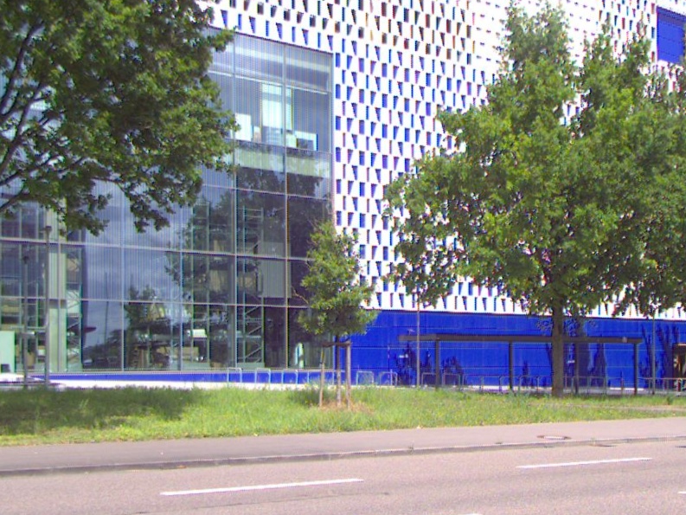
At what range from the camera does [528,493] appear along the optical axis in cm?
942

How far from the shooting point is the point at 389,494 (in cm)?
951

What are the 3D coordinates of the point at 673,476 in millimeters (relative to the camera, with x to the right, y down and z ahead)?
(4283, 2725, 10842)

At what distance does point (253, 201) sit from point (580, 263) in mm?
25008

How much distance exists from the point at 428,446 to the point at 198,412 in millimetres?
5828

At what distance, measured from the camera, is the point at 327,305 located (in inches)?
898

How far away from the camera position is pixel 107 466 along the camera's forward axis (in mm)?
13392

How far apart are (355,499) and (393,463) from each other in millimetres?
4275

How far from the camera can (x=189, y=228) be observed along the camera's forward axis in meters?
53.0

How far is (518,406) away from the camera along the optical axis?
78.1ft

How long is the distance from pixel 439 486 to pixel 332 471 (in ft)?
8.00

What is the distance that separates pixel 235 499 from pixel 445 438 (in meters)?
8.52

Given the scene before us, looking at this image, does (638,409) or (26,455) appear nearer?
(26,455)

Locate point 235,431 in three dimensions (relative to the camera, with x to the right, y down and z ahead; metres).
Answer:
(-2.25, 3.52, 17.68)

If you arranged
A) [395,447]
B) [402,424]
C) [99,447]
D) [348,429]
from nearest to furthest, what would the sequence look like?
[99,447] → [395,447] → [348,429] → [402,424]

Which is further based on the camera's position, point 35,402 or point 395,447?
point 35,402

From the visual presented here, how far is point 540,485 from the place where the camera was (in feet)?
33.3

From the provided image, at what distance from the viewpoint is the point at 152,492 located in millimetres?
9967

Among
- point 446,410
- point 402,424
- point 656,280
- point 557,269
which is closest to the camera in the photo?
point 402,424

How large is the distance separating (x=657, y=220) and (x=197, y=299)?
29.4 m

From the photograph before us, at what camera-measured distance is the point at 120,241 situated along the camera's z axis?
121ft

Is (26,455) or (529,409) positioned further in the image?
(529,409)

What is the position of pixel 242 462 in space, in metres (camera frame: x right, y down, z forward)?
(-1.65, 3.25, 13.82)
